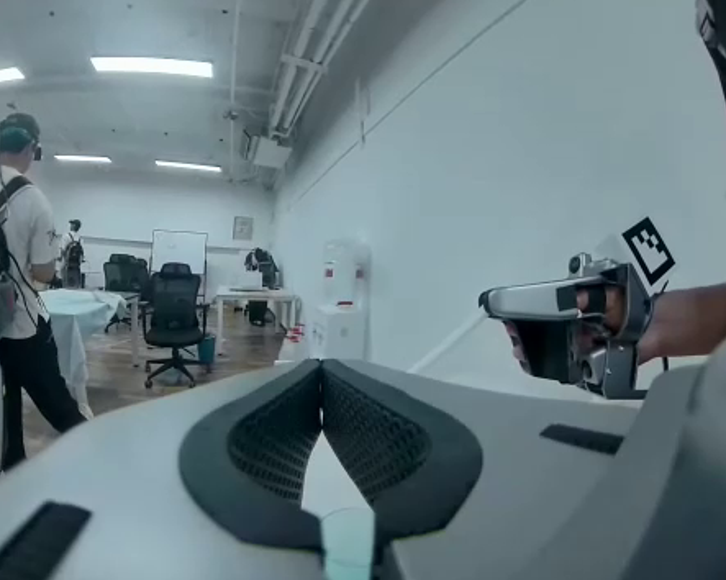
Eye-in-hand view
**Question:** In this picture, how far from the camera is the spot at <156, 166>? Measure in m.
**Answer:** 3.56 meters

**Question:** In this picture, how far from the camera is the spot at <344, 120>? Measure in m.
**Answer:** 1.94 meters

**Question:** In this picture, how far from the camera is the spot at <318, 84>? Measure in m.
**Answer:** 2.55 meters

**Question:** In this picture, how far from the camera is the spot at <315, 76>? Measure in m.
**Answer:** 1.56 meters

